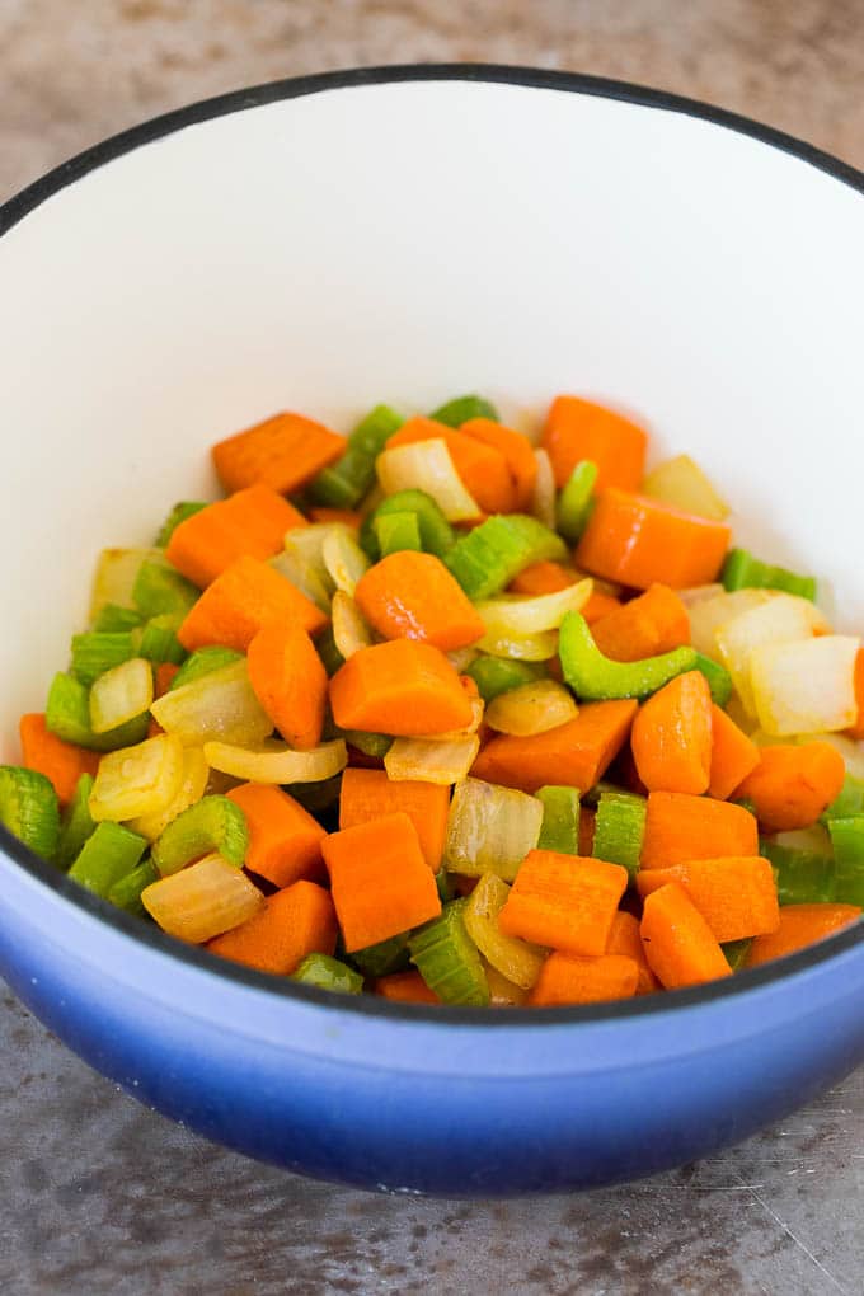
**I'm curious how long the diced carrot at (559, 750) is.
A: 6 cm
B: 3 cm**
B: 3 cm

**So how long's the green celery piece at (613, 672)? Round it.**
3 cm.

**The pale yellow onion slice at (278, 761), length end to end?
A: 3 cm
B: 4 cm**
A: 3 cm

